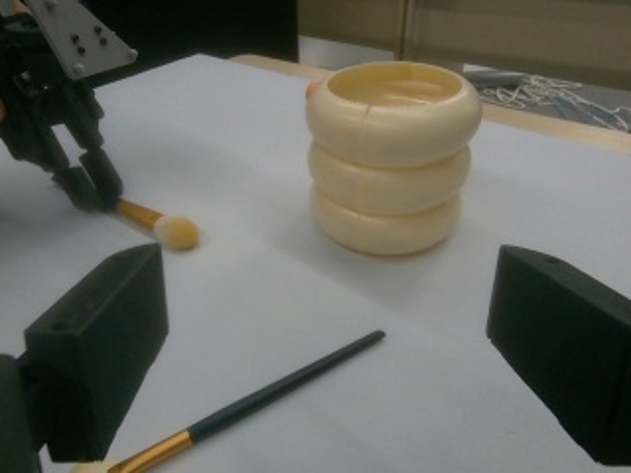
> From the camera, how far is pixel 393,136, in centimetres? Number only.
22.7
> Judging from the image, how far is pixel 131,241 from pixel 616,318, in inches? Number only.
11.8
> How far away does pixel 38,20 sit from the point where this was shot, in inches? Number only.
9.5
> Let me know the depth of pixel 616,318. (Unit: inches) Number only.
2.8
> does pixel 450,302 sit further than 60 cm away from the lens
nope
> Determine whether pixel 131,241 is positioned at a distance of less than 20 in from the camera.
yep
